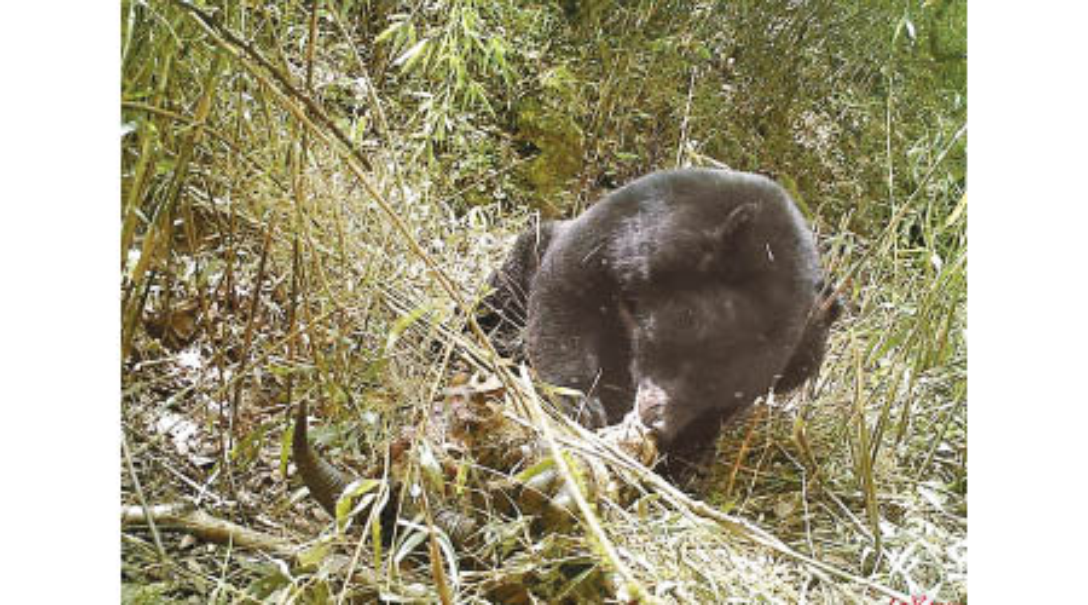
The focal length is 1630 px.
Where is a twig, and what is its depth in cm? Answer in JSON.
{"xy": [141, 497], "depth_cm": 300.1}
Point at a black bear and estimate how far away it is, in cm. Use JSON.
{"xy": [668, 303], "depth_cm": 369.9}
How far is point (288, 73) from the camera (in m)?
3.079
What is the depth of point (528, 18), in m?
3.402
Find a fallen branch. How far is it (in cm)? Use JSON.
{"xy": [206, 528], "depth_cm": 313.2}
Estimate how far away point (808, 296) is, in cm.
351.9
